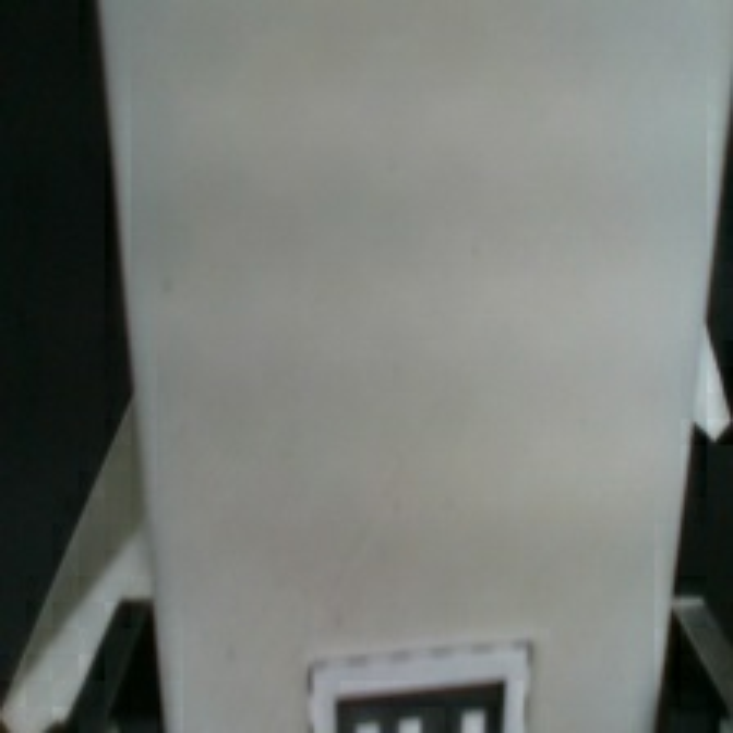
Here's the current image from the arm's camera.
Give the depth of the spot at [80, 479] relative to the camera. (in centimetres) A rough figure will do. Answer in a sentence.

The spot at [80, 479] appears at a camera distance of 21 centimetres.

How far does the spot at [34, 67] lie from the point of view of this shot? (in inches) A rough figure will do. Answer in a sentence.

The distance from the camera to the spot at [34, 67] is 7 inches.

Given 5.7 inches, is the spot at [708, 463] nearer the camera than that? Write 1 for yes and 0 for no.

0

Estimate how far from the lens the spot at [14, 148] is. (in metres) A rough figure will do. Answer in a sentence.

The spot at [14, 148] is at a depth of 0.19 metres.

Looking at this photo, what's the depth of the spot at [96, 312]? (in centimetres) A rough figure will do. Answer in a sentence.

In this image, the depth of the spot at [96, 312] is roughly 21 centimetres.

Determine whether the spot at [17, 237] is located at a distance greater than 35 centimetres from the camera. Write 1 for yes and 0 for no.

0

